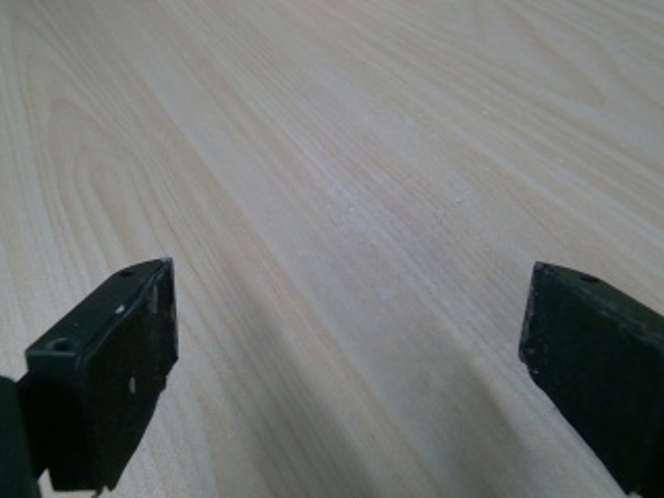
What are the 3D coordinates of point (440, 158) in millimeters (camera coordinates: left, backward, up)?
(-38, -160, 31)

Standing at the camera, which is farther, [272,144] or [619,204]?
[272,144]

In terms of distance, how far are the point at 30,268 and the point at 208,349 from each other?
72mm

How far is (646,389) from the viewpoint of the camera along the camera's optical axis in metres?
0.07

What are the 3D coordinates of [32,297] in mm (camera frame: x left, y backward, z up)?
(98, -140, -16)

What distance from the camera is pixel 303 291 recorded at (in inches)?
5.38

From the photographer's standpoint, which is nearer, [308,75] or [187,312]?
[187,312]

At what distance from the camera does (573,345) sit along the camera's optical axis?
0.08 m

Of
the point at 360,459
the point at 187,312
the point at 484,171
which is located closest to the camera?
the point at 360,459

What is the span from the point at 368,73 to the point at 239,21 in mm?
72

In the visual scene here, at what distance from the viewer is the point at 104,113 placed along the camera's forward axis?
0.18 meters

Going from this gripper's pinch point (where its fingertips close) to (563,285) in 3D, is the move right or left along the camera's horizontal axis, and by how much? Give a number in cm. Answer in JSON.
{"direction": "right", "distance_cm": 3.9}

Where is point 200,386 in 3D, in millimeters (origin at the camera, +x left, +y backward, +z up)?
(37, -124, -38)

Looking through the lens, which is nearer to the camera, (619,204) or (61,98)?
(619,204)

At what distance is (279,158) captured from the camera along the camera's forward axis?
0.16 m

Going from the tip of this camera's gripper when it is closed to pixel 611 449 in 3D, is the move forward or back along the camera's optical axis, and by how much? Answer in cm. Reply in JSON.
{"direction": "back", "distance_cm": 4.0}

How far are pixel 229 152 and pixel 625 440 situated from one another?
14.3 centimetres

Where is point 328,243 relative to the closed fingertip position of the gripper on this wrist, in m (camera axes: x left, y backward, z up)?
(0.003, -0.032, 0.008)

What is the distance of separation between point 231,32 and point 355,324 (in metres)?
0.15

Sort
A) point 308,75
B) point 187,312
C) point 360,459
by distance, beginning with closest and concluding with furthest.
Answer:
1. point 360,459
2. point 187,312
3. point 308,75

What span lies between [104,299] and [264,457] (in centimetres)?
6.3

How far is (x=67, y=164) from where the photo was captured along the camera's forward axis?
0.17 meters

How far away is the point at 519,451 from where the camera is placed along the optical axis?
112 millimetres

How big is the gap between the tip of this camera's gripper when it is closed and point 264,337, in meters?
0.03

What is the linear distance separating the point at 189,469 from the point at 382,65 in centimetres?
16.2

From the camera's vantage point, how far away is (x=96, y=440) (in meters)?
0.06

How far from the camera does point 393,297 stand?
134 millimetres
